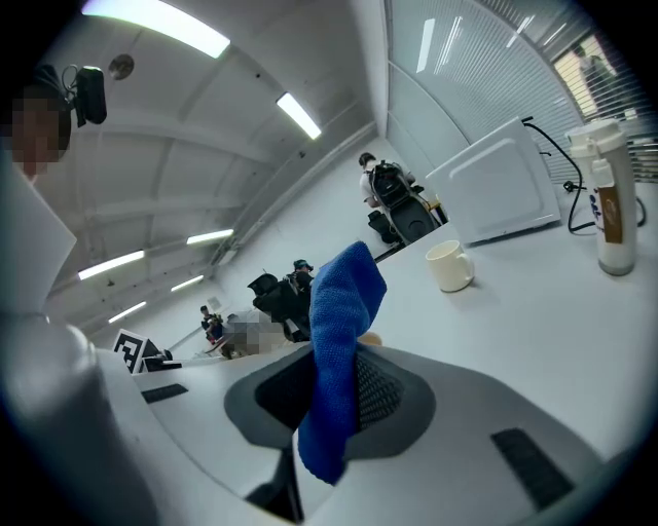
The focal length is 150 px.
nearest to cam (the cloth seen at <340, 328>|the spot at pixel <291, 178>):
cloth seen at <340, 328>
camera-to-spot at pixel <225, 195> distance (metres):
3.22
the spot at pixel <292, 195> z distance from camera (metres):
3.84
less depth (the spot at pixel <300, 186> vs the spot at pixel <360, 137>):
spot at pixel <360, 137>
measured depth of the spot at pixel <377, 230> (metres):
3.20
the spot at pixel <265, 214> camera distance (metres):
3.85
